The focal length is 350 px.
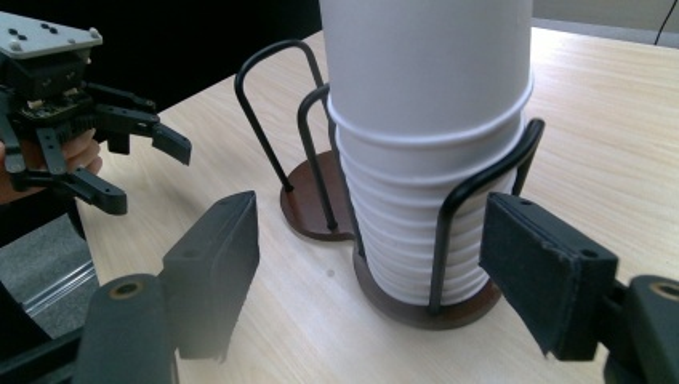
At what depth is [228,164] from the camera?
1.278 ft

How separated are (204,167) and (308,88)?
17.7cm

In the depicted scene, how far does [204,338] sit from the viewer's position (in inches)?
2.81

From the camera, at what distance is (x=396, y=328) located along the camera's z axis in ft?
0.734

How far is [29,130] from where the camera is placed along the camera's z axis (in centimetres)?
25.3

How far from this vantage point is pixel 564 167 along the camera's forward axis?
11.51 inches

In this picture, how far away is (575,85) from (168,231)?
446 mm

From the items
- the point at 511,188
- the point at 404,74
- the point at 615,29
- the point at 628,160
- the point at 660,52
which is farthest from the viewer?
the point at 615,29

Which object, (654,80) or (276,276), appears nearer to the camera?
(276,276)

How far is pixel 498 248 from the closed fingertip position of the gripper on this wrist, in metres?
0.040

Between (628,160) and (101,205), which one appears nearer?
(101,205)

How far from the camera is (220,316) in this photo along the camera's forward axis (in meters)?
0.072

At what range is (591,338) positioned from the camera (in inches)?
2.74

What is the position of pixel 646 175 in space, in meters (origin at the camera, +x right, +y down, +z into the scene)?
(0.242, -0.013, 0.271)

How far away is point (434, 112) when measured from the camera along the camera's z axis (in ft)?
0.402

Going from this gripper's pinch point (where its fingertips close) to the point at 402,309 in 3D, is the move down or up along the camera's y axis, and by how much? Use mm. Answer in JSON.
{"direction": "down", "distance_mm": 68}

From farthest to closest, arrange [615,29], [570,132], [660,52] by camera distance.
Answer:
[615,29] > [660,52] > [570,132]

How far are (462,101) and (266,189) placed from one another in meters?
0.255

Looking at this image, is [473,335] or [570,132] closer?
[473,335]

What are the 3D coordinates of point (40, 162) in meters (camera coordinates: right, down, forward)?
(-0.221, -0.022, 0.256)

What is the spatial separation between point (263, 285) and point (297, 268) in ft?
0.094

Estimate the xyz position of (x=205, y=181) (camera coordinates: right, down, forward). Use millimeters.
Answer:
(-144, -11, 376)

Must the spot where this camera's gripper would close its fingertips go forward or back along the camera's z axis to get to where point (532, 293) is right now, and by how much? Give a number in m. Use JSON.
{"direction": "back", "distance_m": 0.035}

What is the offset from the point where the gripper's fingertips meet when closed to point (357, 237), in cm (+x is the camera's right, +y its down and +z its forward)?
(0.5, 2.6, 13.3)

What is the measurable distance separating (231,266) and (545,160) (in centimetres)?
30.6

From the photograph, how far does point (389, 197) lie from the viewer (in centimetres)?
15.4

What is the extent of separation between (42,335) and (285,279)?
0.412 meters
